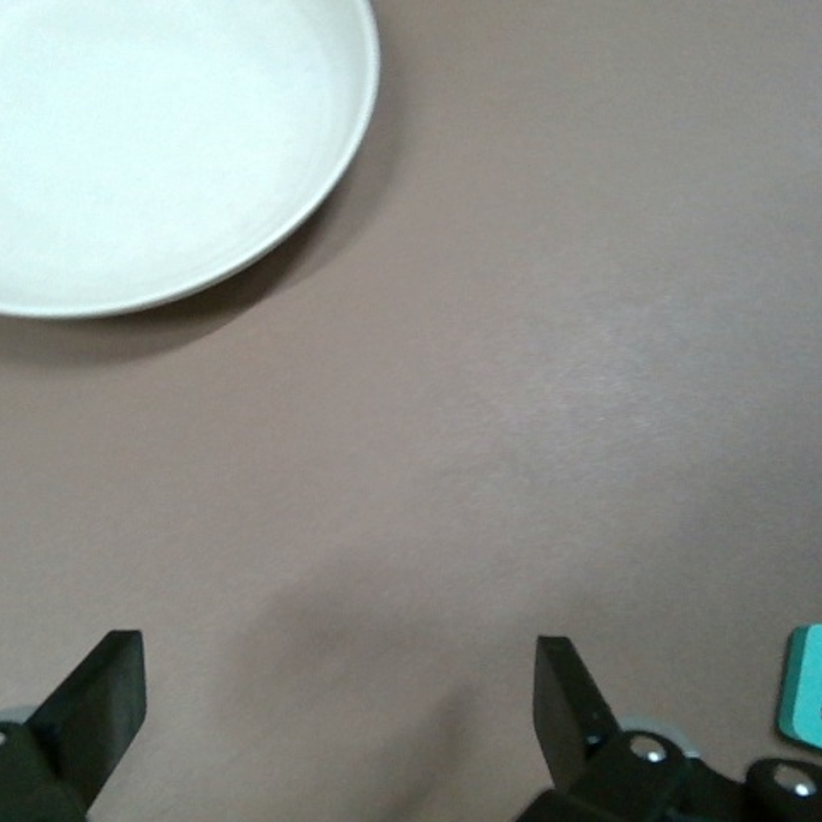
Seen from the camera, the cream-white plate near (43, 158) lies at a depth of 10 inches.
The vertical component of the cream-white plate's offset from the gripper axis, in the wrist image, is 6 inches up.
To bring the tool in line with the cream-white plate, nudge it left.
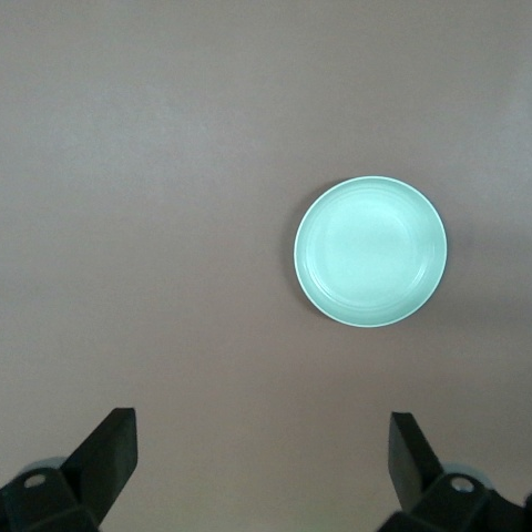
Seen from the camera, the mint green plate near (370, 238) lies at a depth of 23 inches.
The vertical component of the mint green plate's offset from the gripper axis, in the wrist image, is 3 inches up.
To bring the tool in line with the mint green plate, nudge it right.
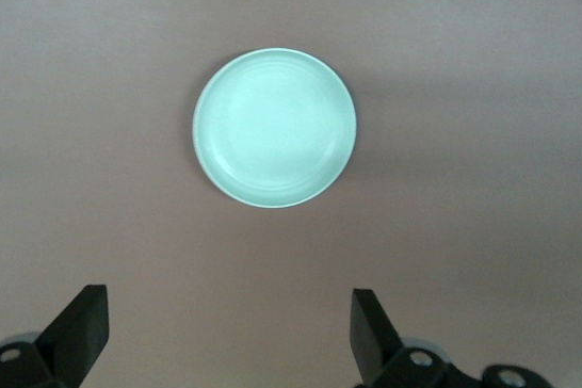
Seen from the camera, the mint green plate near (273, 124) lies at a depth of 21 inches.
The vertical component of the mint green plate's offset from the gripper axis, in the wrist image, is 3 inches up.
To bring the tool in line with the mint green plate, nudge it right.
